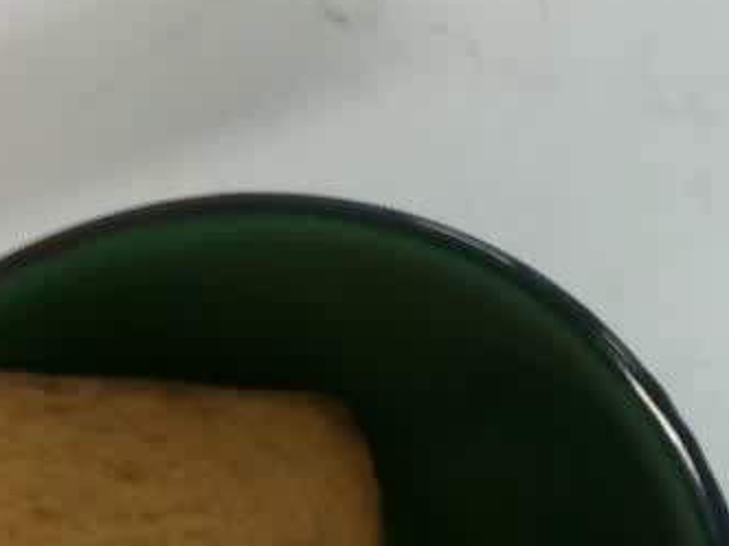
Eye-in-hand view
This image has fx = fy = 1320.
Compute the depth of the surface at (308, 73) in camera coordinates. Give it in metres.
0.308 metres
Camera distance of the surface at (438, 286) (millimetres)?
218 millimetres
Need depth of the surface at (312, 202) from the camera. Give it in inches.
8.6 inches
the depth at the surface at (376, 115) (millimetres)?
301 millimetres
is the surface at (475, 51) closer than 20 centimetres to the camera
No
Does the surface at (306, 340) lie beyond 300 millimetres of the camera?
No
